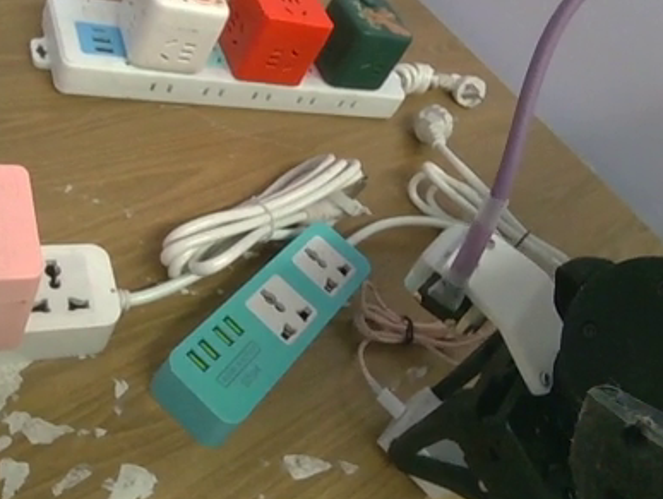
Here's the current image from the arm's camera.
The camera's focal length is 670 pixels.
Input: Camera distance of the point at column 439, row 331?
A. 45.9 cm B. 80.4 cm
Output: A. 45.9 cm
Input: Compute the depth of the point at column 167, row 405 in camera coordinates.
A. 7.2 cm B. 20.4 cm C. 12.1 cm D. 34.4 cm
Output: D. 34.4 cm
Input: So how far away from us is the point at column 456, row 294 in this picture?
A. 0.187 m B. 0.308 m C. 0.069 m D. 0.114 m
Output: B. 0.308 m
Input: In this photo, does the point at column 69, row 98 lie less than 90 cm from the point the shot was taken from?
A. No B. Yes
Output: B. Yes
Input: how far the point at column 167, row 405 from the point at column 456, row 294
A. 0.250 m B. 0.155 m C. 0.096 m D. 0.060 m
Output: B. 0.155 m
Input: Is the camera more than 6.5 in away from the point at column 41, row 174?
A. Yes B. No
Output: A. Yes
